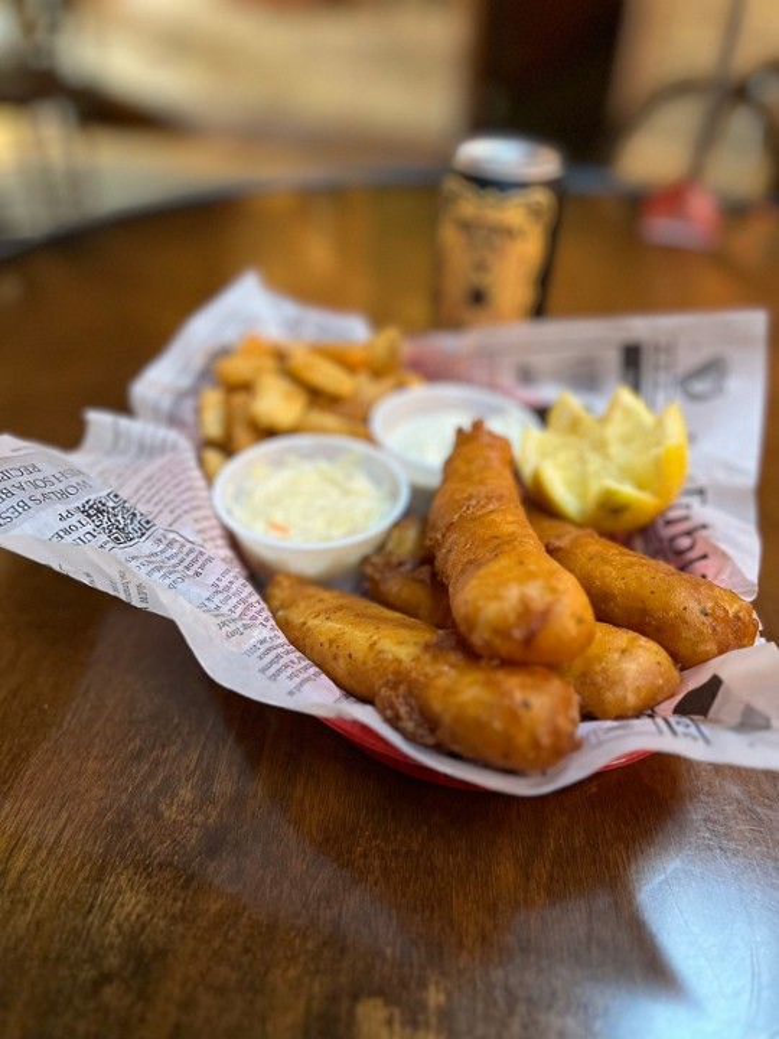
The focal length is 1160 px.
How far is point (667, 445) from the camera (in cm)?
46.4
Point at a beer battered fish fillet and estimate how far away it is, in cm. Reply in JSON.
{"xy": [593, 673], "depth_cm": 38.0}
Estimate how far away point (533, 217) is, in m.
0.575
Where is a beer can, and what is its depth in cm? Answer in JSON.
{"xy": [496, 230], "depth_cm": 58.0}
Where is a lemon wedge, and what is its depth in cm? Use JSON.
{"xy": [606, 462], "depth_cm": 48.6}
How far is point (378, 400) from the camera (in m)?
0.566
